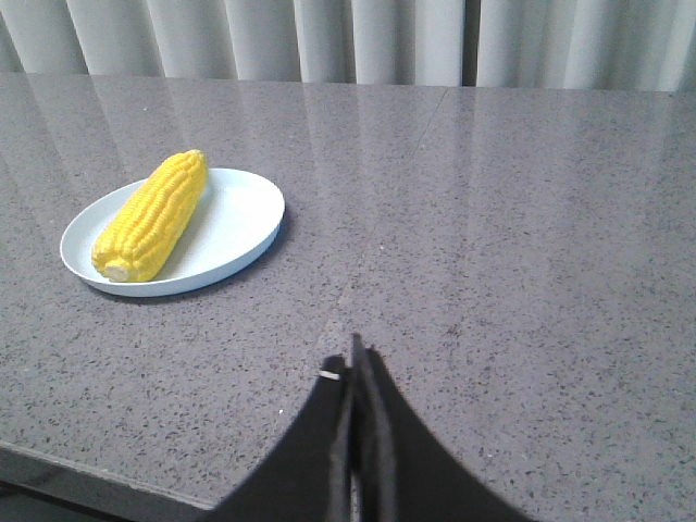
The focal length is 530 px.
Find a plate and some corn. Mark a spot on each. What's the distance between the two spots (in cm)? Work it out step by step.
Plate: at (233, 227), depth ≈ 47.2 cm
Corn: at (134, 247), depth ≈ 39.2 cm
Difference in the image plane ≈ 5.8 cm
Depth difference = 47.2 - 39.2 = 8.0 cm
Distance = √(difference in the image plane² + depth difference²) = √(5.8² + 8.0²) = 9.9 cm
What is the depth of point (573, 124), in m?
0.611
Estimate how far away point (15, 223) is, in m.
0.516
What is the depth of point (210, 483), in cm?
27.5
